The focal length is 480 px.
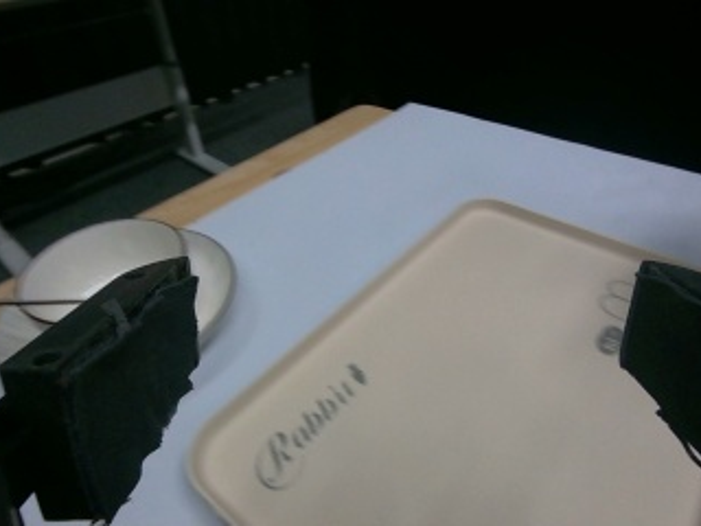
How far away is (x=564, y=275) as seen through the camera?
0.411 meters

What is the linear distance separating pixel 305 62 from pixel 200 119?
2.727 feet

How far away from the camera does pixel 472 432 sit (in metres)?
0.300

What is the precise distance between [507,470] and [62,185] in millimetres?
2104

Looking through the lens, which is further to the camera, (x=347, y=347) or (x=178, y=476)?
(x=347, y=347)

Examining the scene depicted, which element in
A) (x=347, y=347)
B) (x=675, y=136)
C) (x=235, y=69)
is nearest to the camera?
(x=347, y=347)

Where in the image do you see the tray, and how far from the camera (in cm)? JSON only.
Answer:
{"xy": [472, 362], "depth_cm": 34.3}

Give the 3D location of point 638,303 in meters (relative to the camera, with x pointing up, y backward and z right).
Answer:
(-0.008, -0.089, 0.055)

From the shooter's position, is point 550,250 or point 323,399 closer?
point 323,399

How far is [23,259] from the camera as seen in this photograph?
4.953 ft

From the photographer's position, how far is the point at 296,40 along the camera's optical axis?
2.720m

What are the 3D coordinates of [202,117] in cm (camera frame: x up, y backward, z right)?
(72.8, -239.4, -73.5)

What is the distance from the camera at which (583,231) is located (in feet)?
1.442

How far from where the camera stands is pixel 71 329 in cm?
7.1

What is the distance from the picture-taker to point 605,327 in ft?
1.183

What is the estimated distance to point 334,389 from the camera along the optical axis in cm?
33.2

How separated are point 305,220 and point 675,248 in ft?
1.175

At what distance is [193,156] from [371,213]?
164.8 centimetres
